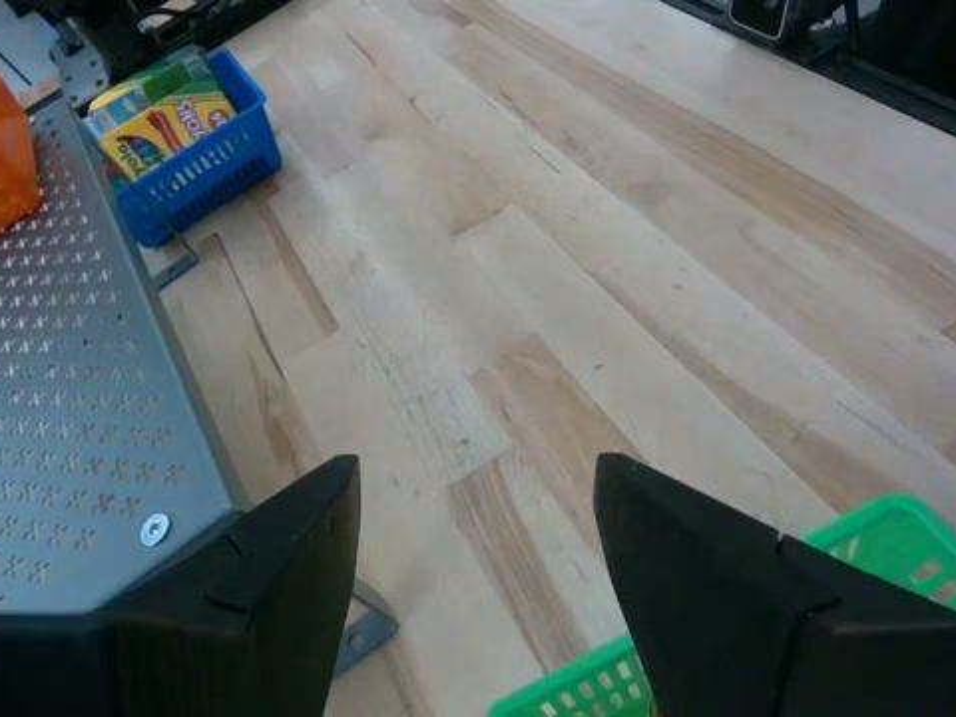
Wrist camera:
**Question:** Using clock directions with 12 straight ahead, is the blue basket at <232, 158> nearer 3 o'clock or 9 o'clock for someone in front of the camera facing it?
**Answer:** 3 o'clock

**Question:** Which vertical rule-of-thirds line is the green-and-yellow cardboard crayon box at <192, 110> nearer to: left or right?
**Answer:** left

